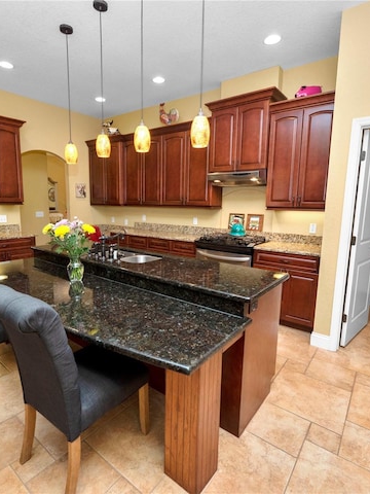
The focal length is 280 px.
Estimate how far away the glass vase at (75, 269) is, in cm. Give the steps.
Opposite edges: (75, 258), (75, 283)
Actual span ≈ 17.7 cm
Apparent span = 283 - 258 = 25 px
Distance from the camera = focal length * actual span / apparent span = 280 * 17.7 / 25 = 198.2 cm
